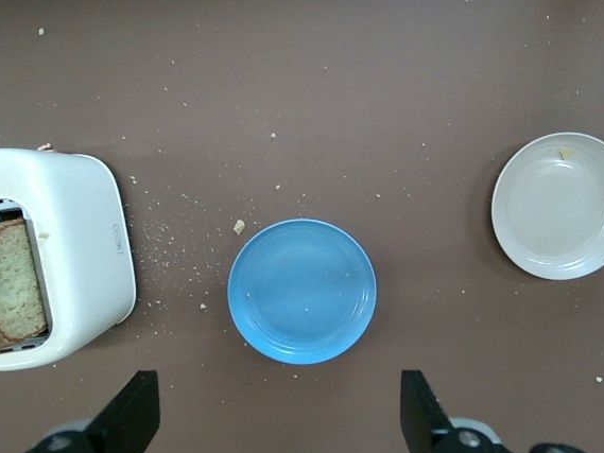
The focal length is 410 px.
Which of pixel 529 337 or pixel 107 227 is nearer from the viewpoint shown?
pixel 107 227

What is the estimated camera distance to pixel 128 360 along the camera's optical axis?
1.892 ft

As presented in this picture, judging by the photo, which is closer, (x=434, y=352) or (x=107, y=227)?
(x=107, y=227)

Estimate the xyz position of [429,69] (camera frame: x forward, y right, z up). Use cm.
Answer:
(54.6, 17.1, 21.1)

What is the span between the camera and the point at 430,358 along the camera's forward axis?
1.908ft

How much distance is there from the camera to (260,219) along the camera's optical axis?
56.1cm

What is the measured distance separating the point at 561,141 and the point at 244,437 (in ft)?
1.976

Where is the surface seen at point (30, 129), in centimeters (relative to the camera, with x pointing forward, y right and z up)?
(54.6, -36.1, 12.9)

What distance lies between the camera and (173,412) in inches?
23.01

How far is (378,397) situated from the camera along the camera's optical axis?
586mm

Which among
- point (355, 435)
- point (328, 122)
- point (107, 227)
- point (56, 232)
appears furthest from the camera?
point (355, 435)

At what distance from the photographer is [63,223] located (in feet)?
1.344

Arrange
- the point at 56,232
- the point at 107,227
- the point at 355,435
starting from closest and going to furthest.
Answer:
the point at 56,232, the point at 107,227, the point at 355,435

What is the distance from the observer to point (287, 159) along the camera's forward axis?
21.84 inches

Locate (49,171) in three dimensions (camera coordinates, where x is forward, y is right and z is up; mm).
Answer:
(411, -252, 55)

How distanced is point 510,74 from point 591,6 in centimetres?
14.0

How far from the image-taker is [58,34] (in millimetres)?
536

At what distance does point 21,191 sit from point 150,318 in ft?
0.808

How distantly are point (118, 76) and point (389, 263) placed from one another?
0.441 m

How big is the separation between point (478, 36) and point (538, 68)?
9.4 centimetres

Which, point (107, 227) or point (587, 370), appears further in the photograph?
point (587, 370)

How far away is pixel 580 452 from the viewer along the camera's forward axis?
0.312 ft

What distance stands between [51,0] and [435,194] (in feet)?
1.862
